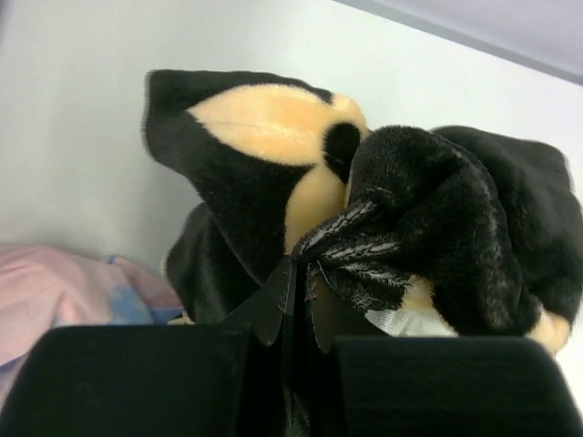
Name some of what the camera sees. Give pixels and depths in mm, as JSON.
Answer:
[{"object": "pillowcase", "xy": [264, 137], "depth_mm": 161}, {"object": "pink cloth", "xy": [55, 282], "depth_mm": 317}]

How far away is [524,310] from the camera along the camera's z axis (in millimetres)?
118

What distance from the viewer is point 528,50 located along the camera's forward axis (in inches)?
23.96

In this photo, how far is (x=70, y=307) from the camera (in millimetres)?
331

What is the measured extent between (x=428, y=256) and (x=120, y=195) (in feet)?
1.21

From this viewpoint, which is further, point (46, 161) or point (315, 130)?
point (46, 161)

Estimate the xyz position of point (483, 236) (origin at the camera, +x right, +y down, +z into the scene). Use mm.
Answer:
(63, 6, 118)

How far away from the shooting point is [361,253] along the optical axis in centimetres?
13.2

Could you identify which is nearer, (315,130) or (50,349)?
(50,349)

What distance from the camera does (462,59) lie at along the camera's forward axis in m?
0.58

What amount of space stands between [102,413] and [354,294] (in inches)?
4.24

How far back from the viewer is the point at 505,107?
0.59 m

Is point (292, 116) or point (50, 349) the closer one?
point (50, 349)

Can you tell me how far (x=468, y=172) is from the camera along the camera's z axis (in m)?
0.13

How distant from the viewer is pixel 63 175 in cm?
38.6

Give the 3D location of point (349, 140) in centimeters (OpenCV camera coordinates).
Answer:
(2.5, -3.7, 16.6)

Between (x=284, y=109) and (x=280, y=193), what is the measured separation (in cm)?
4.0

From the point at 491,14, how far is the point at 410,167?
0.56 meters
